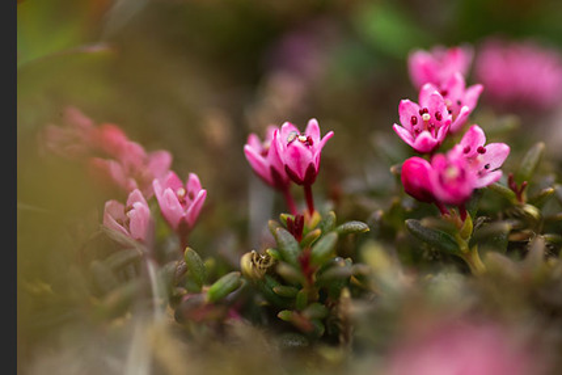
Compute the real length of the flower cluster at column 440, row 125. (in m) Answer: Around 0.012 metres long.
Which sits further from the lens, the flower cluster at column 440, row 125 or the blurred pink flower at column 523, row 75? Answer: The blurred pink flower is the more distant one.
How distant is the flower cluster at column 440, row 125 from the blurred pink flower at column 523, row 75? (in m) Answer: About 0.037 metres.
